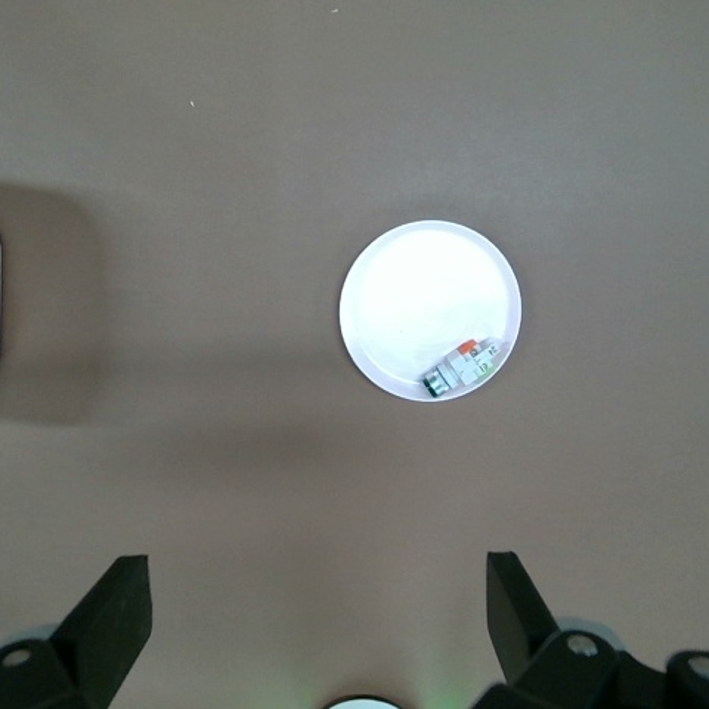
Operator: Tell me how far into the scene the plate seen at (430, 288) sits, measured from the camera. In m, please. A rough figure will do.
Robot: 0.59 m
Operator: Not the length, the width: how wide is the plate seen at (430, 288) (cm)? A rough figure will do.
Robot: 18 cm
